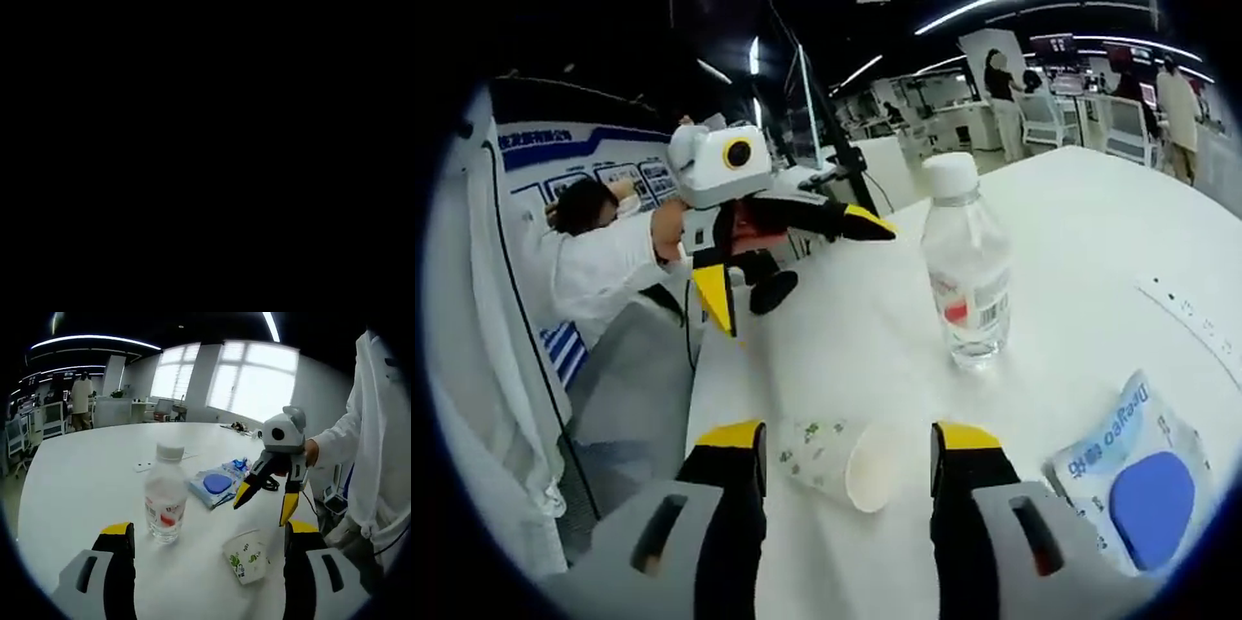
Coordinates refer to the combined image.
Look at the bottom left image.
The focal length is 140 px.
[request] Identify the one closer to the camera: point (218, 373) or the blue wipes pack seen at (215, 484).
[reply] blue wipes pack seen at (215, 484)
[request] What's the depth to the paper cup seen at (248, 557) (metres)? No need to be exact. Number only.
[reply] 0.16
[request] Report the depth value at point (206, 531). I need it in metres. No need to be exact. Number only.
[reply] 0.26
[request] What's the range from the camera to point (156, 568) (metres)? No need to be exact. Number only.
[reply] 0.16
